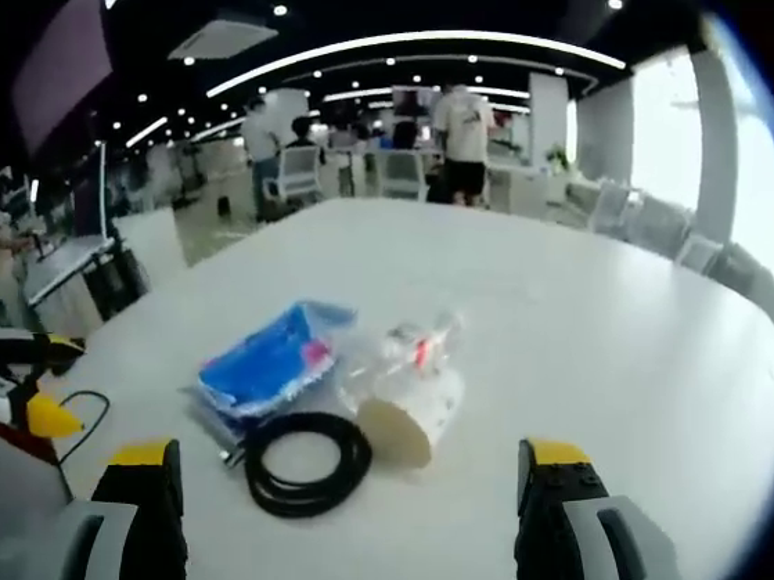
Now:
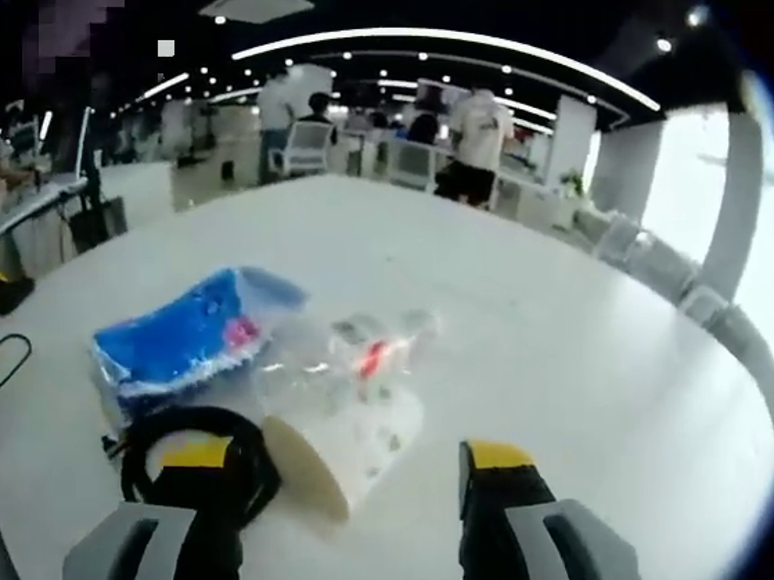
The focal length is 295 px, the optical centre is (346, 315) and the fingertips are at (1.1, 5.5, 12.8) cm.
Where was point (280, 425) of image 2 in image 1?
[378, 405]
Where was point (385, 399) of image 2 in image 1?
[437, 375]
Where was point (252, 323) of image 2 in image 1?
[323, 343]
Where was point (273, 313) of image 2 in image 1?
[336, 333]
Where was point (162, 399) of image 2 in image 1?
[267, 413]
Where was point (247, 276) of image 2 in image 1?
[312, 307]
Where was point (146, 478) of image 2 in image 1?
[268, 475]
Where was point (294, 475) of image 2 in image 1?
[384, 444]
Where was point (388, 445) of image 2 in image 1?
[445, 405]
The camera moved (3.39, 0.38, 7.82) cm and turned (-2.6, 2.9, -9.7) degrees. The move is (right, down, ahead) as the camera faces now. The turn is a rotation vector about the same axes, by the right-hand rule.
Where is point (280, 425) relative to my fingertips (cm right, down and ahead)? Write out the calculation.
In image 1: (378, 405)
Lens distortion: too large to triangulate
Depth by eye ≈ 13.3 cm
Right of the camera ≈ -3.2 cm
Down from the camera ≈ 5.3 cm
Offset = (right, down, depth) - fingertips = (-3.2, 5.3, 13.3) - (1.1, 5.5, 12.8) = (-4.3, -0.2, 0.5) cm
If I closed now, would that point be between the fingertips? maybe
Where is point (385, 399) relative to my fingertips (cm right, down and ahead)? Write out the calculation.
In image 1: (437, 375)
Lens distortion: too large to triangulate
Depth by eye ≈ 16.0 cm
Right of the camera ≈ 2.2 cm
Down from the camera ≈ 4.7 cm
Offset = (right, down, depth) - fingertips = (2.2, 4.7, 16.0) - (1.1, 5.5, 12.8) = (1.1, -0.8, 3.2) cm
If I closed now, would that point be between the fingertips? no
